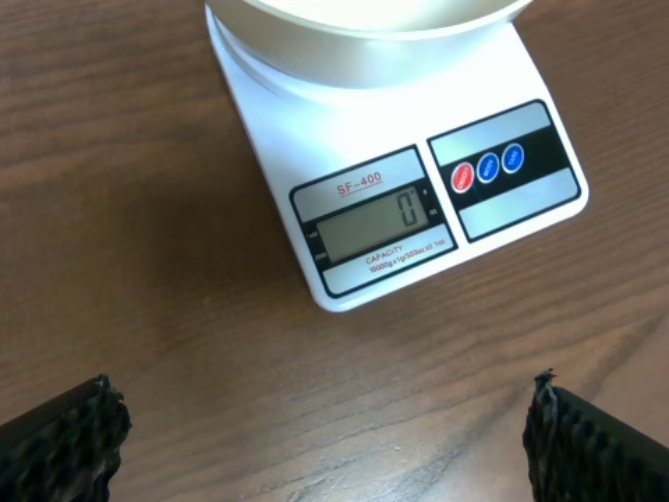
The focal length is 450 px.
The estimated width of the display at 389,216 is 2 centimetres.
The true length of the display at 389,216, not its pixel size, is 5 centimetres.
The estimated depth of the scale at 424,169 from the camera is 22 centimetres.
